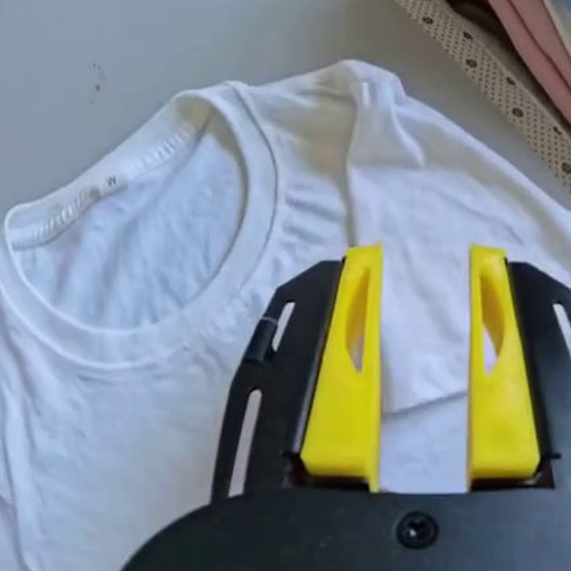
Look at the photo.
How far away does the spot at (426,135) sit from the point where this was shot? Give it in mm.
214 millimeters
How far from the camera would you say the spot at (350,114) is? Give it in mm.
217 millimeters
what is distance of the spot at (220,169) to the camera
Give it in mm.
215 millimeters
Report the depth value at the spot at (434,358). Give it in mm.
185 millimeters
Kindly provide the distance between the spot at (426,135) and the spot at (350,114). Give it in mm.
52 millimeters
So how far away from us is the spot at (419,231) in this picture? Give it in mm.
202 millimeters
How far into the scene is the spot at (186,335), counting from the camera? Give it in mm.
197 millimeters
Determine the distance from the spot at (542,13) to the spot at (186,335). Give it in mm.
353 millimeters
